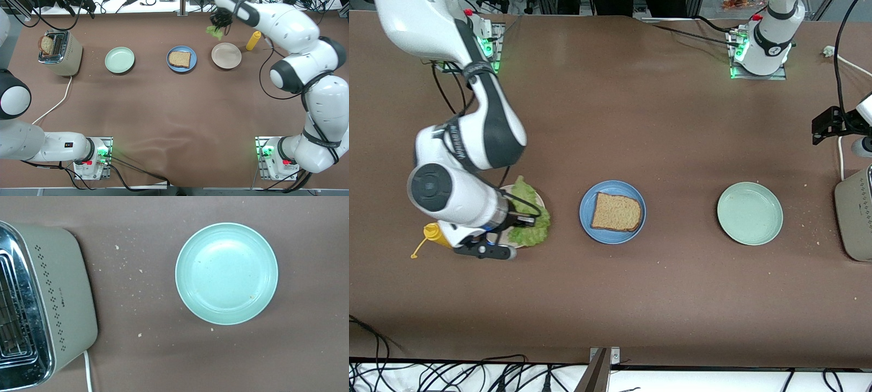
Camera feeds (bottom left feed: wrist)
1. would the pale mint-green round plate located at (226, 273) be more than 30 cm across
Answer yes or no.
no
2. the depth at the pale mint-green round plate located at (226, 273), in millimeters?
~558 mm
